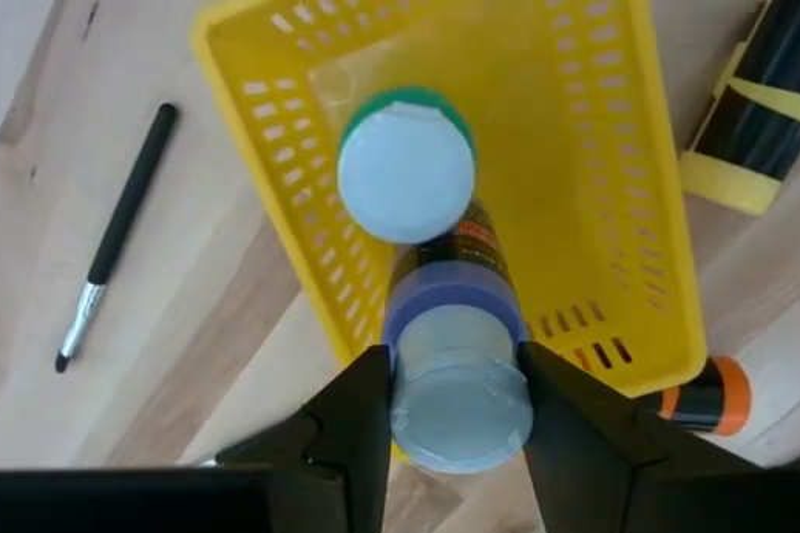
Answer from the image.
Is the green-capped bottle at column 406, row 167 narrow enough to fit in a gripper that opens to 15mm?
no
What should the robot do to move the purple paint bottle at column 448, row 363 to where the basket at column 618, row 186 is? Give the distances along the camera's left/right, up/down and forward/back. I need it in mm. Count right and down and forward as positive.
[61, -46, 74]
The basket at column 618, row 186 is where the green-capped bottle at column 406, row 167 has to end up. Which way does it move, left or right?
right
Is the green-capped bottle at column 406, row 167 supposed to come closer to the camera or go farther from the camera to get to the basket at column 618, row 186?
farther
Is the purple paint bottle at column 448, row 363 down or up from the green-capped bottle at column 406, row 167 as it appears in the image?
down
